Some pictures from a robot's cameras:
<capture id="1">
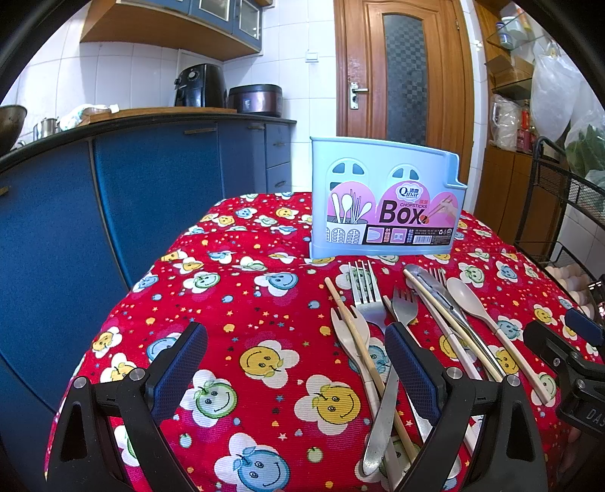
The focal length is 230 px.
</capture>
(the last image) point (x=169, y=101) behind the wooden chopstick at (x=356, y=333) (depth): 724 mm.
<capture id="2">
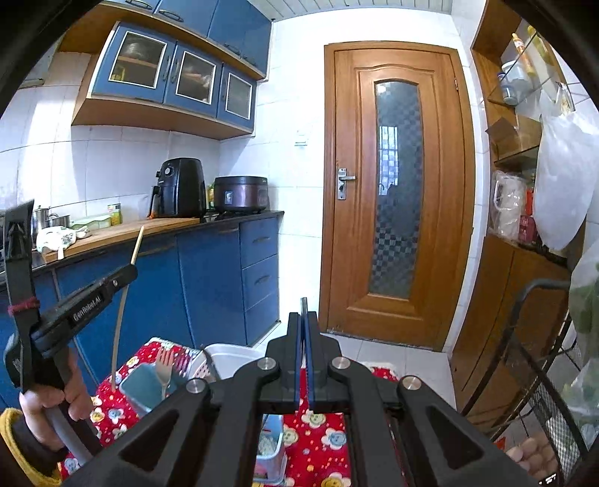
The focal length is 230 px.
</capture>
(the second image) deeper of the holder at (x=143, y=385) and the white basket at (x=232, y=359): The white basket.
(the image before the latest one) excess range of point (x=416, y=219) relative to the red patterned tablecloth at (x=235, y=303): 41 mm.
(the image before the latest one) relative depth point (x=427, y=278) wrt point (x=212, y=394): 83 mm.
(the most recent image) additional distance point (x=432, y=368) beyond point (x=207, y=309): 152 mm.
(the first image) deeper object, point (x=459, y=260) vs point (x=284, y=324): Point (x=459, y=260).
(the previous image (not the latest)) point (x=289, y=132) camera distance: 1300 mm.
